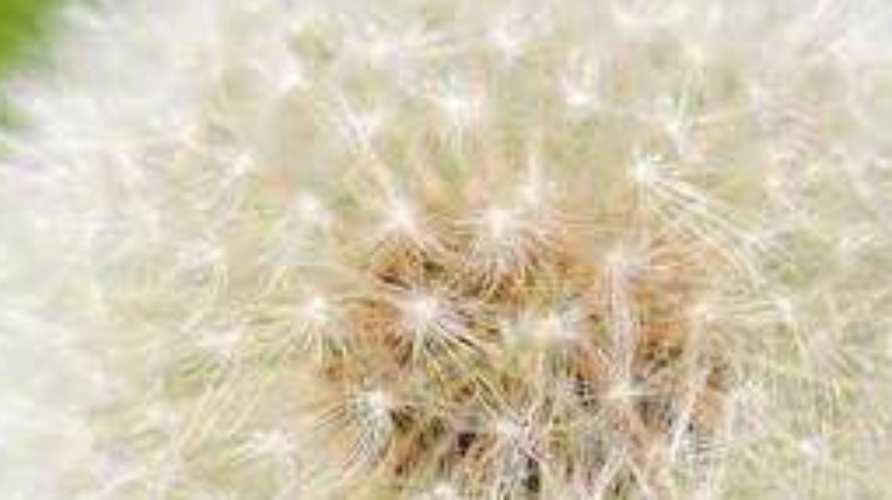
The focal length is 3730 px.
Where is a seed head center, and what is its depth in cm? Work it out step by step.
Position in the image: (519, 354)
Edges: (327, 351), (718, 358)
Size in pixels = √((718 − 327)² + (358 − 351)²) = 391 px
Real size ≈ 1.5 cm
Distance = focal length × real size ÷ size in pixels = 3730 × 1.5 ÷ 391 = 14.3 cm
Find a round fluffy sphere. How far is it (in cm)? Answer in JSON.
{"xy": [512, 361], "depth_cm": 14.0}
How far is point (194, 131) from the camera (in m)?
0.147
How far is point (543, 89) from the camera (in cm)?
14.3
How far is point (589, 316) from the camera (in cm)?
14.1
